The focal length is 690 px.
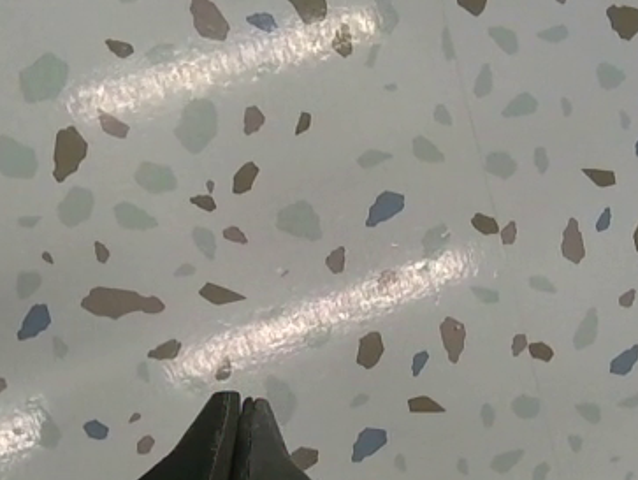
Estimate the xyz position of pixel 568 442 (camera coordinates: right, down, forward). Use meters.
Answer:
(0.120, 0.097, 0.328)

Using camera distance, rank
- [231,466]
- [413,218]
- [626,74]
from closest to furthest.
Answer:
[231,466] → [413,218] → [626,74]

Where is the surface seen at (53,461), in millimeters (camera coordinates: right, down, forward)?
(-105, 87, 258)

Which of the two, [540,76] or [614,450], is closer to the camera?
[540,76]

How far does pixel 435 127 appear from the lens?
296 millimetres

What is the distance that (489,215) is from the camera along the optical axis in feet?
1.006

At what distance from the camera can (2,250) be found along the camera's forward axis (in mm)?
248

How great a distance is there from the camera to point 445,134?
298mm

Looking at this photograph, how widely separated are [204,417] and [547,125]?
24.0 cm

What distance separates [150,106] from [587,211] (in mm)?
200

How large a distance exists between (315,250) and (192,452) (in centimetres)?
18.5

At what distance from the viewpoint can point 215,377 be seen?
0.275 meters

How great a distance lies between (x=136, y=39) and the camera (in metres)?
0.258

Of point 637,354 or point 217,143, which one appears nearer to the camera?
point 217,143

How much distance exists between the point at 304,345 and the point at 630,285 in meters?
0.162

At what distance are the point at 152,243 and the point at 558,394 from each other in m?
0.201

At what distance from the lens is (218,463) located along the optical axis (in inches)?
3.88

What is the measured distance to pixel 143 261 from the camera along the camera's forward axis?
26.4cm

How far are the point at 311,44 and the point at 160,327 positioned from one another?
127 millimetres

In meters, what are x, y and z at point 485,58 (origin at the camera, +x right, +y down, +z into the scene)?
(0.070, -0.076, 0.301)

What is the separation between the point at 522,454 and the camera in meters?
0.321

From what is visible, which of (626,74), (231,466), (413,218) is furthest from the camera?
(626,74)

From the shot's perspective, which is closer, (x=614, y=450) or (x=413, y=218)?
(x=413, y=218)
